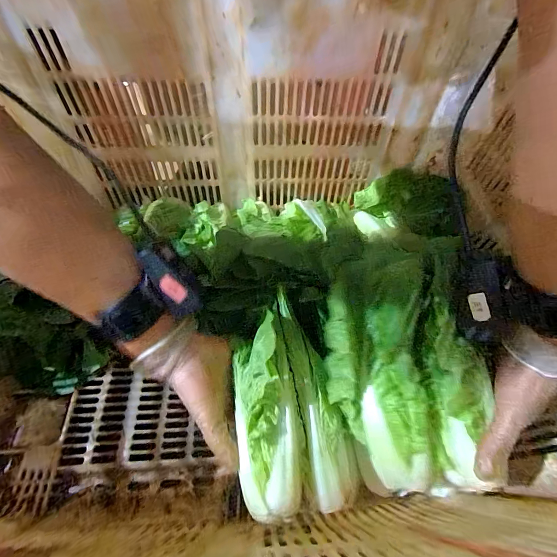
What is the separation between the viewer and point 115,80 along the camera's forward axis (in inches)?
14.28

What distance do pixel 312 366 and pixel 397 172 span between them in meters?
0.309

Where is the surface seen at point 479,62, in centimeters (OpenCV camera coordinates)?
(22.8, -24.5, 36.0)

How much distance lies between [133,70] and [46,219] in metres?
0.221

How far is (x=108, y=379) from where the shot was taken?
1.353ft

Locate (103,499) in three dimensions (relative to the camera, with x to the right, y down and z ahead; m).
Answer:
(-0.189, 0.239, 0.344)

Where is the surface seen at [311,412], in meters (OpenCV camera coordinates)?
(0.031, 0.126, 0.299)

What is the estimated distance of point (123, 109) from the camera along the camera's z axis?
1.276 feet

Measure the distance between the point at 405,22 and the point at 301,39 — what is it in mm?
109

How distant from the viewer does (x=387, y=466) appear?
268 mm

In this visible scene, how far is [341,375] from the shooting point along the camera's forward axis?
0.287 m

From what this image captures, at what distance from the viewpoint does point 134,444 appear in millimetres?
373

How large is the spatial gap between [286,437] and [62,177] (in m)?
0.284

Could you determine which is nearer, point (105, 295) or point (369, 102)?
point (105, 295)

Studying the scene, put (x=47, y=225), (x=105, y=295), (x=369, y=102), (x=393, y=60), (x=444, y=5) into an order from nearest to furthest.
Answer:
(x=47, y=225) < (x=105, y=295) < (x=444, y=5) < (x=393, y=60) < (x=369, y=102)

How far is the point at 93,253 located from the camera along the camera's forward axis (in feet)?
0.874

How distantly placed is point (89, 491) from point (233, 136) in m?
0.459

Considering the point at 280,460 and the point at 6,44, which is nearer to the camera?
the point at 280,460

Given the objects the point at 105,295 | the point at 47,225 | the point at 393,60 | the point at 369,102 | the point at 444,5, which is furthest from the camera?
the point at 369,102

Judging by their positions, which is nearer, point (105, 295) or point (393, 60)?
point (105, 295)

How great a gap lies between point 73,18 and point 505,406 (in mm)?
532

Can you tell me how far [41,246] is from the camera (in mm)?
237

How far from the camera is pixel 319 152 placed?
1.479 ft
